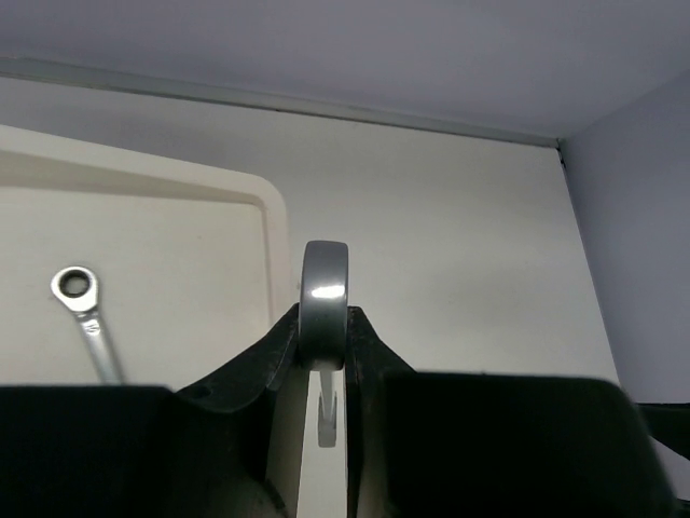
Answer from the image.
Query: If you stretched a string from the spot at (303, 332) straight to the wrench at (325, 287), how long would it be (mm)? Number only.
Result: 14
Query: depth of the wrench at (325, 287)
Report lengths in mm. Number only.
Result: 118
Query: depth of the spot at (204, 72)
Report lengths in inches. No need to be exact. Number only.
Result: 21
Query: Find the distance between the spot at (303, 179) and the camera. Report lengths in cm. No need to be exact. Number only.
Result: 60
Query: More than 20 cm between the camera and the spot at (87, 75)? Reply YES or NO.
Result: YES
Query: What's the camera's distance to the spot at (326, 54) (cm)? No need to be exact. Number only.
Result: 54
